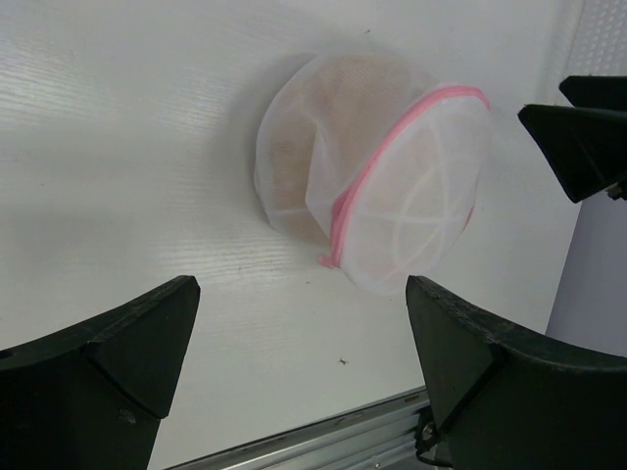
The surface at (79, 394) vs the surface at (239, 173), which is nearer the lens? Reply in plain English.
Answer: The surface at (79, 394), it seems.
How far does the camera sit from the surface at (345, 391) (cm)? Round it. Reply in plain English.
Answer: 46 centimetres.
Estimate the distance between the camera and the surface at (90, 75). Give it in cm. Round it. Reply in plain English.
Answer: I'd estimate 24 centimetres.
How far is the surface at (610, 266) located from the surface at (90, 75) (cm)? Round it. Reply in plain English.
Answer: The distance is about 84 centimetres.
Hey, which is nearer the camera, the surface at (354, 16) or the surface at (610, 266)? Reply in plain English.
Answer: The surface at (354, 16) is closest.
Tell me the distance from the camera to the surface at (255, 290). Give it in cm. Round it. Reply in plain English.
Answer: Its depth is about 35 centimetres.
